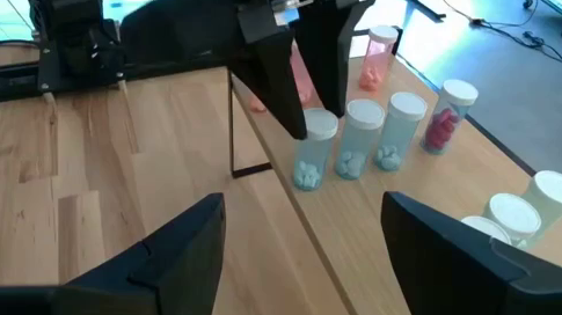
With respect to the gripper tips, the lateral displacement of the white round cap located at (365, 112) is 2 inches to the right.
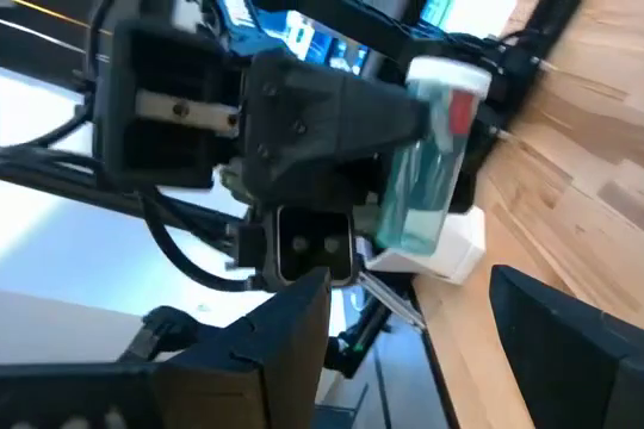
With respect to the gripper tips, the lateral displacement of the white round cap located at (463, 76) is 1 inch to the right.
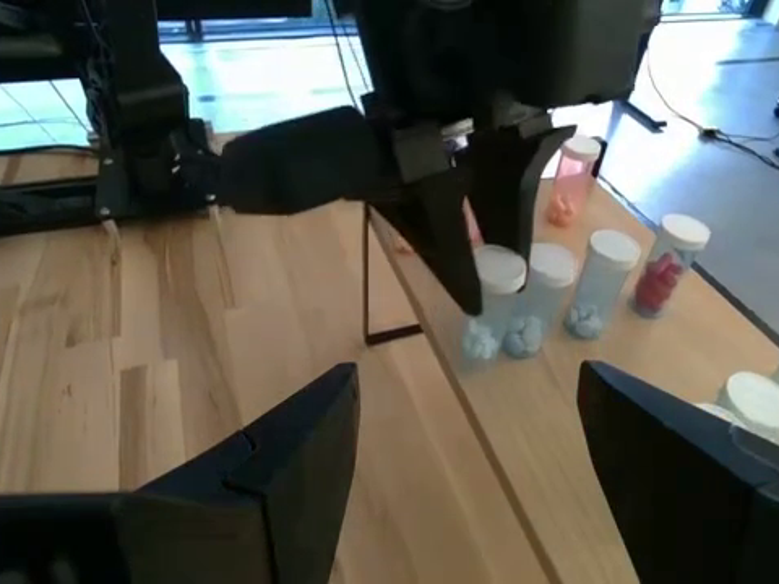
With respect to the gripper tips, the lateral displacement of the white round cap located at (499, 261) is 1 inch to the right.
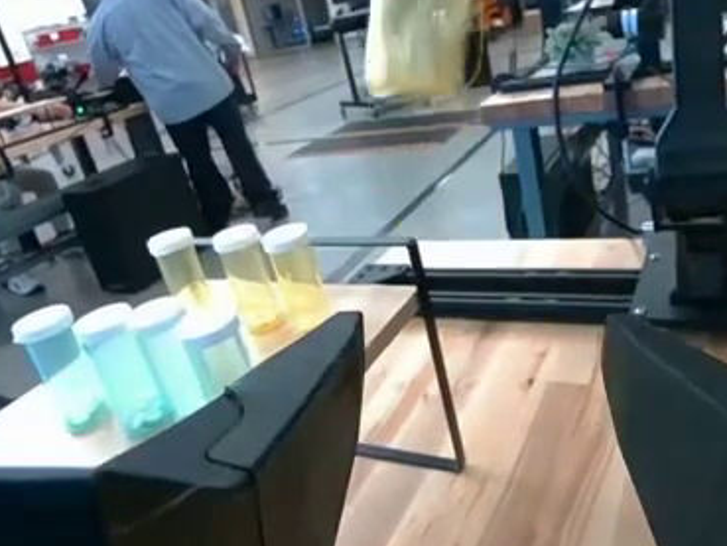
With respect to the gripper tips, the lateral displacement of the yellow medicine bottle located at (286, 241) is 4 inches to the left.
